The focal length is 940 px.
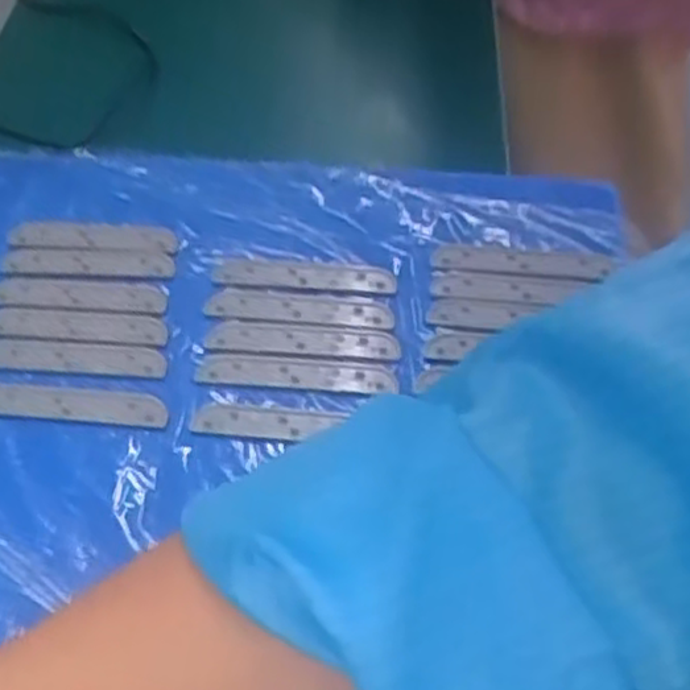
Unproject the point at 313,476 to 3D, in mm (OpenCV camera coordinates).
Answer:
(-8, 34, 242)

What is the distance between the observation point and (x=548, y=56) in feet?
2.422

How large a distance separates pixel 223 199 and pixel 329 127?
0.598 meters

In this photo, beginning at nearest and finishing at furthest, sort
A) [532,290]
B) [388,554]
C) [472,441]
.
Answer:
[388,554]
[472,441]
[532,290]

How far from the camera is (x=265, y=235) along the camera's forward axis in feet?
1.395

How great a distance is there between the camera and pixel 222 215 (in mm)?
436

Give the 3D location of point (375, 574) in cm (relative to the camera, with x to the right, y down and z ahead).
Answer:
(0.7, 5.1, 20.8)

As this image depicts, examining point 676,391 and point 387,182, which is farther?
point 387,182

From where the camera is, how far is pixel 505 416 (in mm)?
242

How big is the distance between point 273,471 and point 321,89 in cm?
75.5

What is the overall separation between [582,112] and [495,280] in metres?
0.529

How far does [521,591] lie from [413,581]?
1.07 inches

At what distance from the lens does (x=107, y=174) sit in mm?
458

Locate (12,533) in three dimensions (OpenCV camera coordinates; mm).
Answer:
(-116, 66, 322)

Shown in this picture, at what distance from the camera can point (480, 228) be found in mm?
421

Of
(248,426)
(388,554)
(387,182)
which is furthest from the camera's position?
(387,182)

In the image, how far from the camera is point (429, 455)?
23.7 cm

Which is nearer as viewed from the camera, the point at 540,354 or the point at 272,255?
the point at 540,354

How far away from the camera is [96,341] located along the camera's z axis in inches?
15.09

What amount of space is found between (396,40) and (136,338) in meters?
0.484

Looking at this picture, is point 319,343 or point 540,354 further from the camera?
point 319,343

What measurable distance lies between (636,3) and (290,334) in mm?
387

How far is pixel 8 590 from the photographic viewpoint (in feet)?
1.004
